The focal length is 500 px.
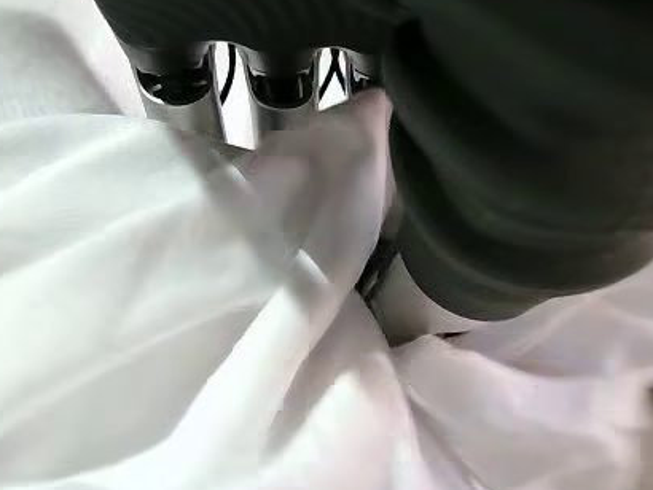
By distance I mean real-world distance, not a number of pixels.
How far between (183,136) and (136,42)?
17mm

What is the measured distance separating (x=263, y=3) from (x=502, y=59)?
0.030 metres

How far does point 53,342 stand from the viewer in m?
0.086

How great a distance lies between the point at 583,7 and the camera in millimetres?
44

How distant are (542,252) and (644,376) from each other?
0.076 m

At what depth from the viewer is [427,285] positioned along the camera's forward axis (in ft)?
0.275

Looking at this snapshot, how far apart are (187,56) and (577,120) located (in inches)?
2.32

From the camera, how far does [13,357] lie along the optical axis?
88mm

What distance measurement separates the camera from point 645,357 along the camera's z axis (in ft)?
0.393

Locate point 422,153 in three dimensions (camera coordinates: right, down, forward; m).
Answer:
(0.014, -0.013, 0.072)

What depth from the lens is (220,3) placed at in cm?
6.5

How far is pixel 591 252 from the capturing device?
69mm

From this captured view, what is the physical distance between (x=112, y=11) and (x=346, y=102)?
0.041 m

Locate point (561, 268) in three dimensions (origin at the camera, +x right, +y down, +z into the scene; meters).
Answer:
(0.033, 0.003, 0.071)

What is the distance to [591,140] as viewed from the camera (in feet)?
0.173

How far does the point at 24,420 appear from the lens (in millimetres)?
88

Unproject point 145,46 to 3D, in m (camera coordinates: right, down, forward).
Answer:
(-0.026, -0.029, 0.078)
